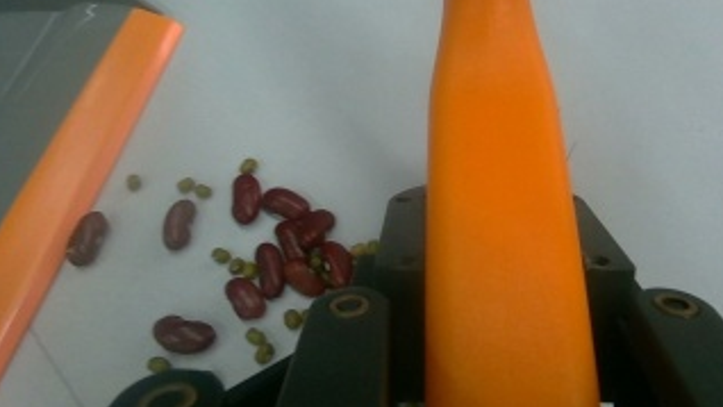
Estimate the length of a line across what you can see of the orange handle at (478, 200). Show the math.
Real size: about 2.3 cm
Endpoints: (428, 200), (571, 200)
Apparent size = 571 - 428 = 143 px
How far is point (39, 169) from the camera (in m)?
0.14
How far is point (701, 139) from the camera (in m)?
0.16
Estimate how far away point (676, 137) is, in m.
0.16
